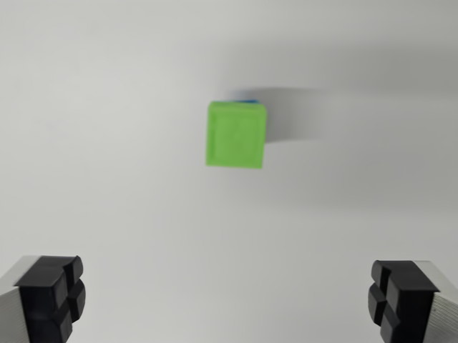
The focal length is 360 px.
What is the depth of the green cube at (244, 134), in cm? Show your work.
Physical size ≈ 5.2 cm
Edge pixels: (208, 133), (265, 136)
Size in pixels = √((265 − 208)² + (136 − 133)²) = 57 px
Depth = focal length × physical size ÷ size in pixels = 360 × 5.2 ÷ 57 = 32.8 cm
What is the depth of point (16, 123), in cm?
43.8
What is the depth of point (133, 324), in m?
0.52
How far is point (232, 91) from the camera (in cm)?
42.4
